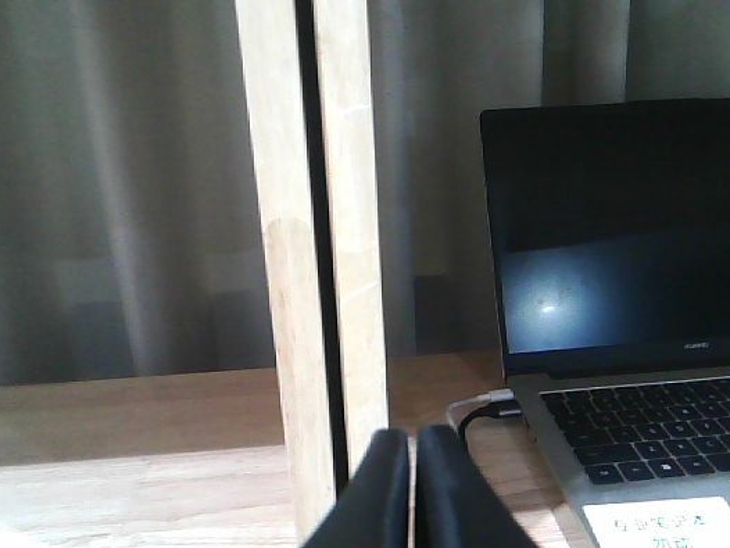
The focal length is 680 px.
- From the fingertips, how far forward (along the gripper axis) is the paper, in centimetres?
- 18.7 centimeters
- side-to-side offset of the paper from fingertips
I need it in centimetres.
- 13.9 centimeters to the right
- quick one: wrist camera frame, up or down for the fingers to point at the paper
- down
